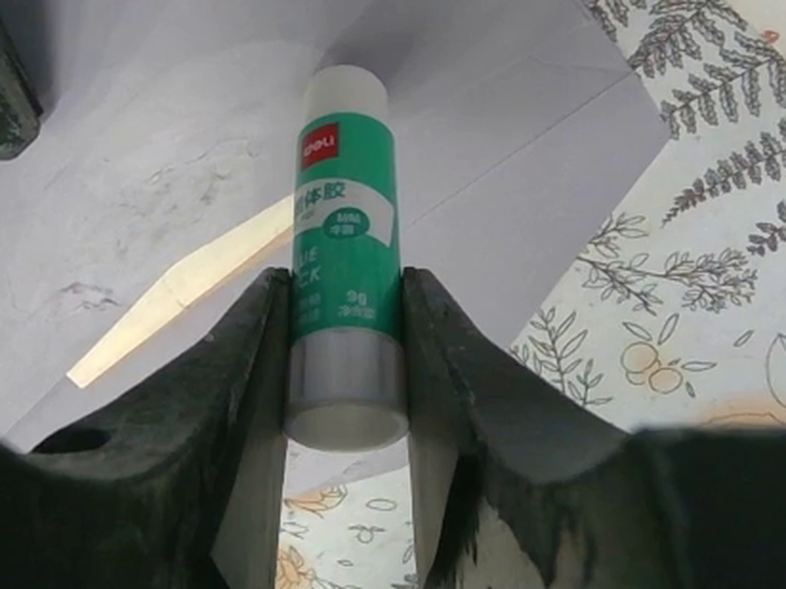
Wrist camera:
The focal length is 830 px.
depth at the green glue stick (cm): 12
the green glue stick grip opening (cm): 2
